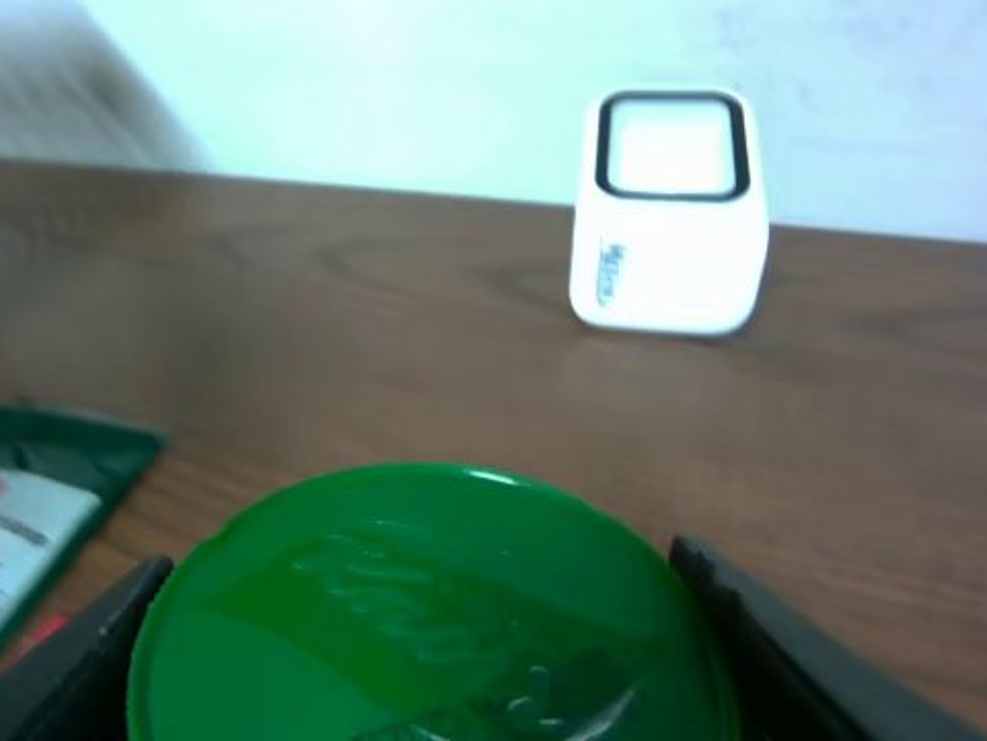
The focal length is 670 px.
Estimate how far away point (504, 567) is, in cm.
8.5
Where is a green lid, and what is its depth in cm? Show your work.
Location: (420, 600)
Edges: (155, 602), (691, 602)
Size in pixels = 691 − 155 = 536 px
True size ≈ 6.3 cm
Depth = focal length × true size / size in pixels = 670 × 6.3 / 536 = 7.9 cm
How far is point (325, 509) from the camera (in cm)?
9.3
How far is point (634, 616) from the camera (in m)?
0.079
